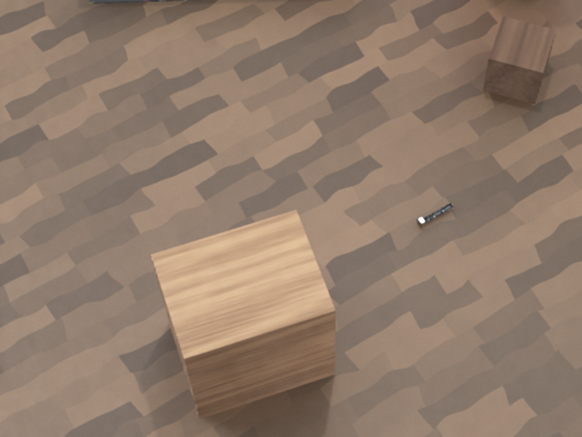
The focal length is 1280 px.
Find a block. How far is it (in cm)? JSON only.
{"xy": [518, 59], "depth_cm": 62.4}
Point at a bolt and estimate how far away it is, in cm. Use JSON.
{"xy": [434, 215], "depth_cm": 61.0}
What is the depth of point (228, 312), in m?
0.517
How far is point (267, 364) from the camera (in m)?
0.541
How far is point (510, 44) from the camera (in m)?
0.628
